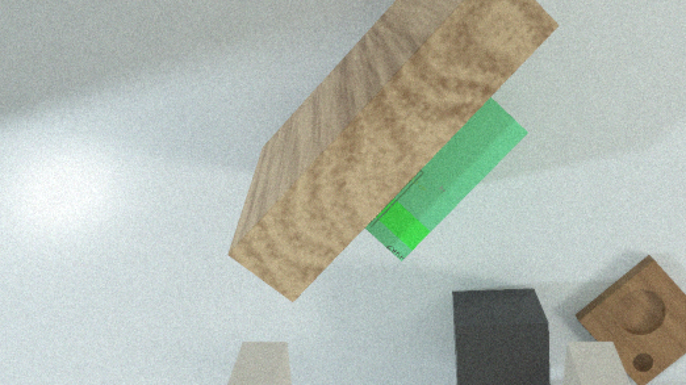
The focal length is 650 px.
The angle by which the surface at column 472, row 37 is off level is 12 deg.
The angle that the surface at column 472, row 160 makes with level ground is 0 deg.
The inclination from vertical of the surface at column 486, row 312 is 0 deg.
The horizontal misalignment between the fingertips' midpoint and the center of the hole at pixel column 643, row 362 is 8 inches.
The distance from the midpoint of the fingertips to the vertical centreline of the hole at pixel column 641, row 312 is 7 inches.
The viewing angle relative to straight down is 15 deg.
